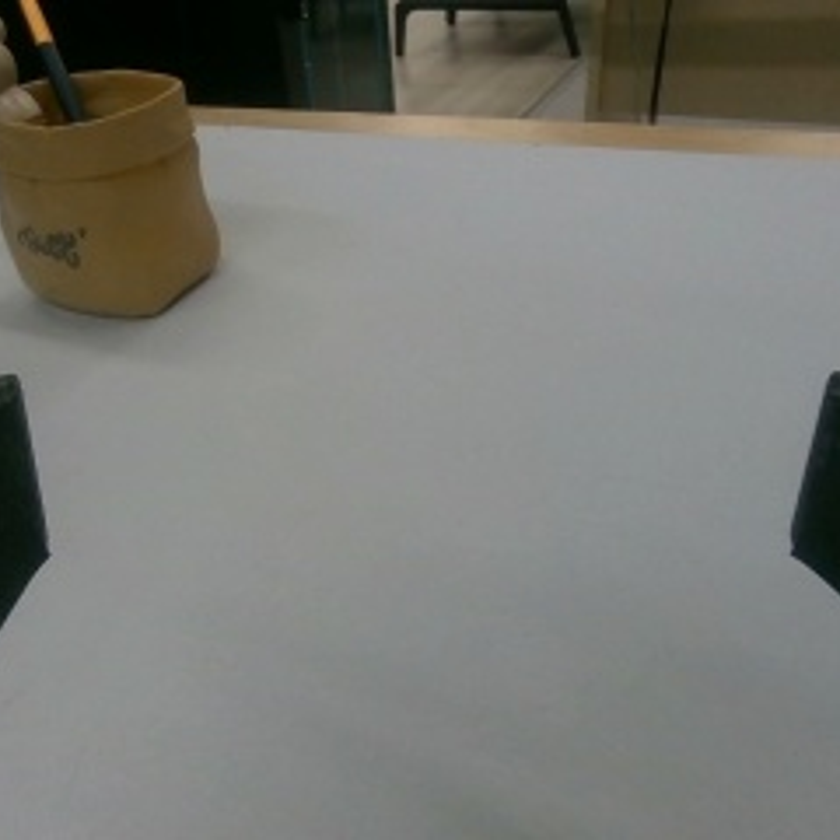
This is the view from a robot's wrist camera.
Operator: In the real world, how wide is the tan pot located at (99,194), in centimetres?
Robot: 8 centimetres
